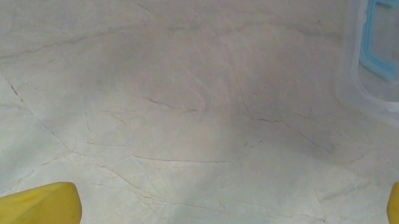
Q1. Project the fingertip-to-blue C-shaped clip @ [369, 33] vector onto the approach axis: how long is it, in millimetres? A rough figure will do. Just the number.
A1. 314

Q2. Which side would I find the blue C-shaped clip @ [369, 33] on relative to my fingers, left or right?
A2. right

